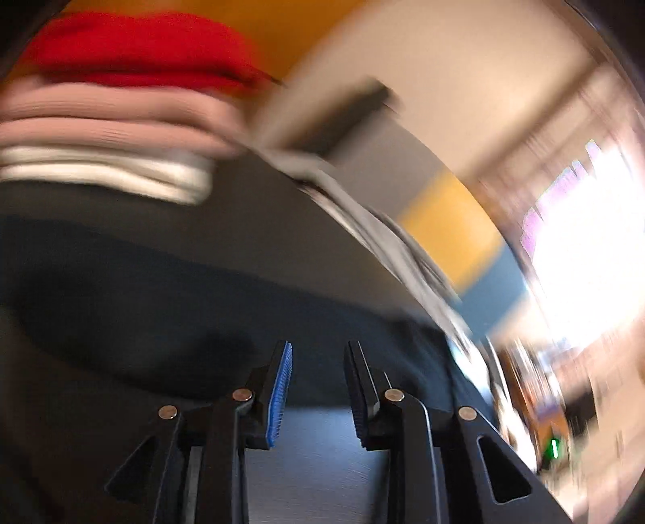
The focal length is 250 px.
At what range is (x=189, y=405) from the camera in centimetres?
11.8

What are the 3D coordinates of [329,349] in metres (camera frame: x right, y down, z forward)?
(0.011, 0.064, 0.231)

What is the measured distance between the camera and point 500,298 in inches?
37.56

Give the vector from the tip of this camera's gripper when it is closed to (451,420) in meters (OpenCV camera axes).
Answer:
(0.047, 0.014, -0.063)

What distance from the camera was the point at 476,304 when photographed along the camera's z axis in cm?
97.1

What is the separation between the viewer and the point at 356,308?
31.3cm

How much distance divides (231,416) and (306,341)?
0.154 m

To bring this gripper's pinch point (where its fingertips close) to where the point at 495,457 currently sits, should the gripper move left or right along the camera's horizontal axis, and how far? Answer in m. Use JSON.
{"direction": "right", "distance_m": 0.054}

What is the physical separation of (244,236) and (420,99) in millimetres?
1236

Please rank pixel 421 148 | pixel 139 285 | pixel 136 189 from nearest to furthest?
pixel 139 285 → pixel 136 189 → pixel 421 148

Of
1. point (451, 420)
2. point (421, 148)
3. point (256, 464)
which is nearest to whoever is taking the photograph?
point (451, 420)

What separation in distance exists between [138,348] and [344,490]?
17.3 centimetres

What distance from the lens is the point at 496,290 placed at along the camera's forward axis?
0.946m

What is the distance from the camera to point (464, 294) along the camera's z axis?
966mm

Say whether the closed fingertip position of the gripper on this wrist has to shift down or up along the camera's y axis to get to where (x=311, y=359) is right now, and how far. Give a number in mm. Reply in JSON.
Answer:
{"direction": "down", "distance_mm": 32}

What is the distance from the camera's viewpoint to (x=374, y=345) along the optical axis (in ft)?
0.928

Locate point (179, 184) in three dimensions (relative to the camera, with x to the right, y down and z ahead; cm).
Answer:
(-13.9, -9.8, 20.9)

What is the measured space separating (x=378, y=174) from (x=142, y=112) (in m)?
0.922

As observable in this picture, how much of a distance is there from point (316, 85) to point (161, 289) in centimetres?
135.4

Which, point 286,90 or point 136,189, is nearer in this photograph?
point 136,189

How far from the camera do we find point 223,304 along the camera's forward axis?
0.607 feet

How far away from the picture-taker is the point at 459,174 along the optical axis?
1.015 m

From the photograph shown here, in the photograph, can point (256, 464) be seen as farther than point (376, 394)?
Yes

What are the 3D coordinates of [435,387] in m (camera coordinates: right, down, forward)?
(0.168, 0.151, 0.303)

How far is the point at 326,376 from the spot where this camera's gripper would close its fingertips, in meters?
0.089

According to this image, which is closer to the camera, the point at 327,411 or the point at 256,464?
the point at 256,464

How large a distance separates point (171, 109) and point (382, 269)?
1.429ft
